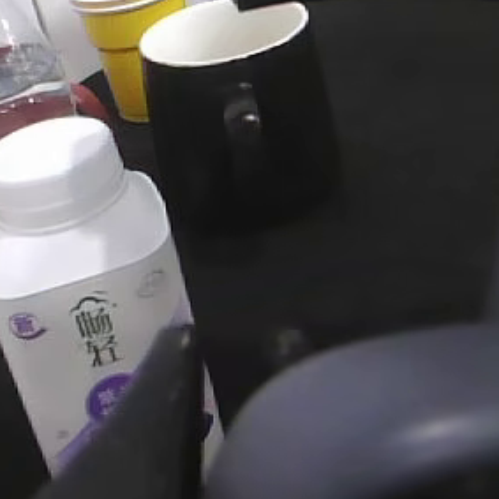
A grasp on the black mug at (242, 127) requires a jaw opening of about 8.0 centimetres.
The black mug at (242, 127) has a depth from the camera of 35.2 centimetres.
